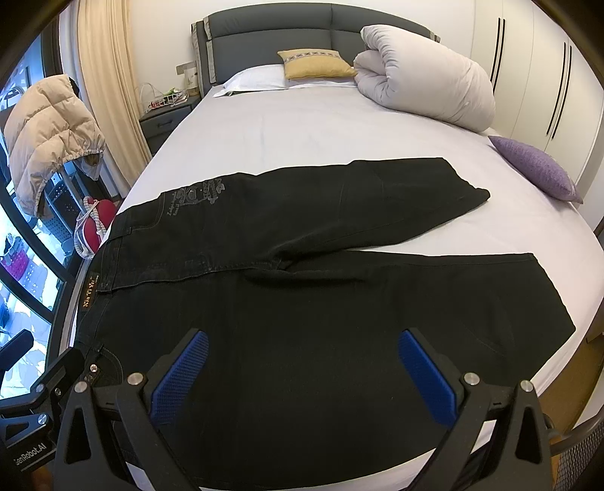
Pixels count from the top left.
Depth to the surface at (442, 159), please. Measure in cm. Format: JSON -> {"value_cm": 45.3}
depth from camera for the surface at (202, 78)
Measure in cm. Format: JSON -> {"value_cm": 121.2}
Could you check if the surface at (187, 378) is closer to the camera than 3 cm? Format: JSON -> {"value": false}
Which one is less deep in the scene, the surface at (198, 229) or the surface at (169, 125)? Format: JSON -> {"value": "surface at (198, 229)"}
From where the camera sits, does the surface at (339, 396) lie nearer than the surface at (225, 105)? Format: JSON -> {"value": true}
